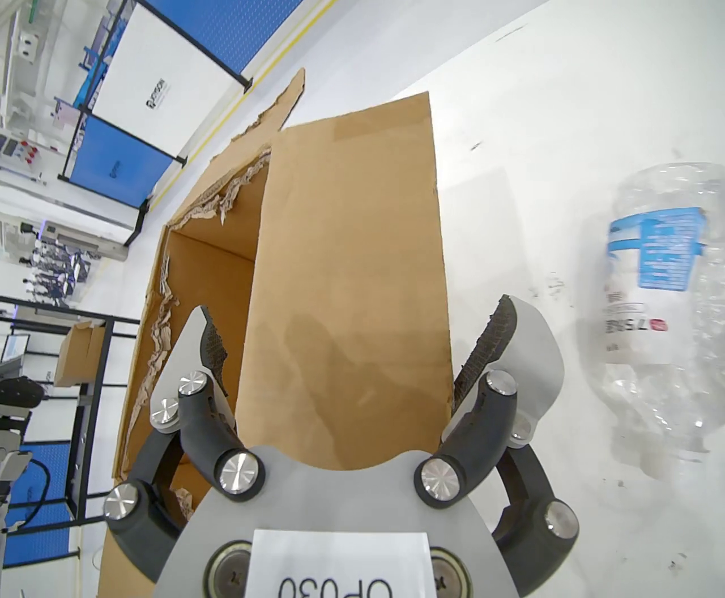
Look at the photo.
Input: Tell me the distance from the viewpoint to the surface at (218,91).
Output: 105.7 in
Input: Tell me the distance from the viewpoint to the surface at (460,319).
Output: 9.8 in
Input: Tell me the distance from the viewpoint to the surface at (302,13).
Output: 81.5 in
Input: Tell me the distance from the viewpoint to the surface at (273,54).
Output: 92.7 in
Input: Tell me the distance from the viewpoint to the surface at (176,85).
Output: 103.4 in
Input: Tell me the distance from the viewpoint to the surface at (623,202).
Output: 7.3 in
